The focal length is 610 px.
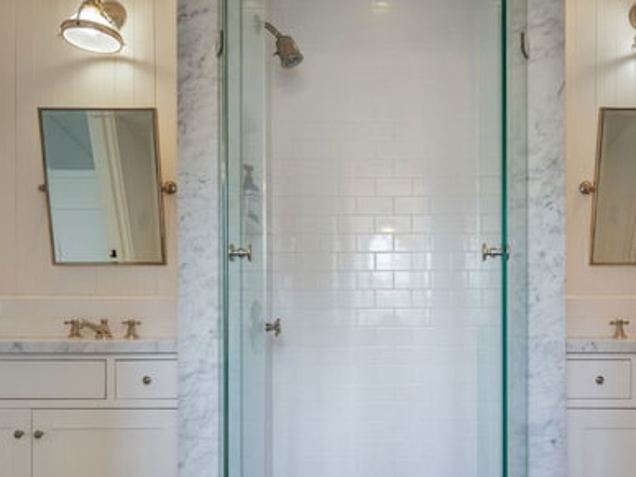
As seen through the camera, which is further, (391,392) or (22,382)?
(391,392)

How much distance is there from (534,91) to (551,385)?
958mm

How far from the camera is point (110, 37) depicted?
8.84ft

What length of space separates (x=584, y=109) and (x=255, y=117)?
62.5 inches

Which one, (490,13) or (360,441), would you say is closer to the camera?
(490,13)

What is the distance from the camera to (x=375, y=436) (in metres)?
2.57

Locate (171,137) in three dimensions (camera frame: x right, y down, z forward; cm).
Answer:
(-62, -43, 279)

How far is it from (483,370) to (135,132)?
6.16 ft

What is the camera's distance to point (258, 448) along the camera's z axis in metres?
1.78

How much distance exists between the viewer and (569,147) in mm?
2574

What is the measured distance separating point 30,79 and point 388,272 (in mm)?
1790

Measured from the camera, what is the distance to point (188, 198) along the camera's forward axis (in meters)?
2.09

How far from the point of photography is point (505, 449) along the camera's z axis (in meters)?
1.41

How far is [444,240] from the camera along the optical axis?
2.60m

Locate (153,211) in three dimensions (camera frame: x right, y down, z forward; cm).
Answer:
(-70, -11, 277)

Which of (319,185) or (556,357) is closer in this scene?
(556,357)

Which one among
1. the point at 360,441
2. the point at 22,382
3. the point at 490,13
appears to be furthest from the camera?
the point at 360,441

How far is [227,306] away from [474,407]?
1436mm

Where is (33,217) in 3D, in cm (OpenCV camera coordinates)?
(-123, -8, 288)

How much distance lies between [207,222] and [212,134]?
292mm

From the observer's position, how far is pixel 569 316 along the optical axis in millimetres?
2532

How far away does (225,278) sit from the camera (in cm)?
154

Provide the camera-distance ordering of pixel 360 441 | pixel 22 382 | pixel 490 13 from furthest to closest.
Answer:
1. pixel 360 441
2. pixel 22 382
3. pixel 490 13
